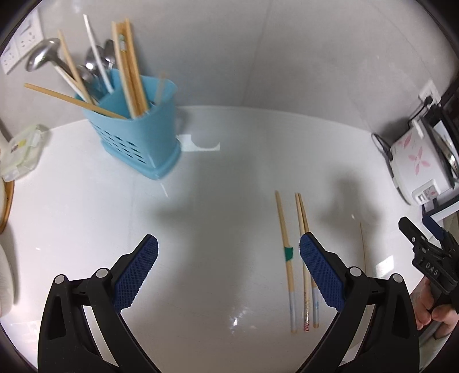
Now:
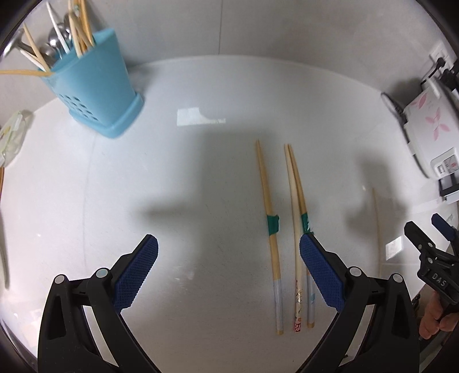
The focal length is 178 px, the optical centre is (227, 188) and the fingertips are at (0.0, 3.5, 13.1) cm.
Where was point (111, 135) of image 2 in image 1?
[154, 177]
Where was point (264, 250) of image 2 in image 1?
[282, 271]
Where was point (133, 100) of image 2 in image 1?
[174, 148]
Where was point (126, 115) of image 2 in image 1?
[170, 162]
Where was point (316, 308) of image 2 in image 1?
[320, 311]
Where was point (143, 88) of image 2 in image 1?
[179, 133]
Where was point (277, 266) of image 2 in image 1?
[292, 283]
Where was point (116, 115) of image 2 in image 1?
[162, 161]
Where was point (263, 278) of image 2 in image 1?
[281, 291]
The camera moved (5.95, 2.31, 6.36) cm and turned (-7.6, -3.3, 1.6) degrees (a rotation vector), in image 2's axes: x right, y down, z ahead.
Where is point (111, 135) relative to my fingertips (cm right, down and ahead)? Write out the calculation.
Match in image 1: (154, 177)
Lens distortion: too large to triangulate
Depth ~ 19.6 cm
Right of the camera ~ -15.8 cm
Down from the camera ~ -7.2 cm
From the fingertips = (right, down, depth) - fingertips = (-15.8, -7.2, 19.6) - (0.0, 3.5, 13.1) = (-15.8, -10.7, 6.5) cm
If I closed now, would that point be between the fingertips? no
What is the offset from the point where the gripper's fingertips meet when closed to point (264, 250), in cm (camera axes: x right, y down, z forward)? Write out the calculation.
Match in image 1: (282, 271)
Lens distortion: too large to triangulate
Depth ~ 18.0 cm
Right of the camera ~ 4.0 cm
Down from the camera ~ 6.6 cm
From the fingertips = (right, down, depth) - fingertips = (4.0, 6.6, 18.0) - (0.0, 3.5, 13.1) = (4.0, 3.1, 4.9) cm
If I closed now, would that point be between the fingertips? no
